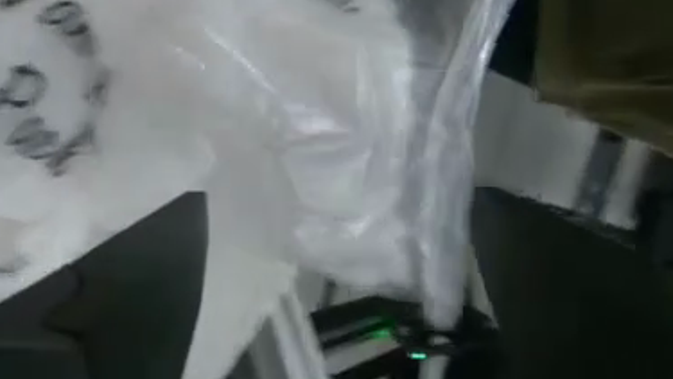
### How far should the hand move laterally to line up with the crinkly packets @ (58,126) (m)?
Close to 0.084 meters to the left.

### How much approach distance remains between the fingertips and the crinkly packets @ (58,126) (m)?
0.072 meters ahead.

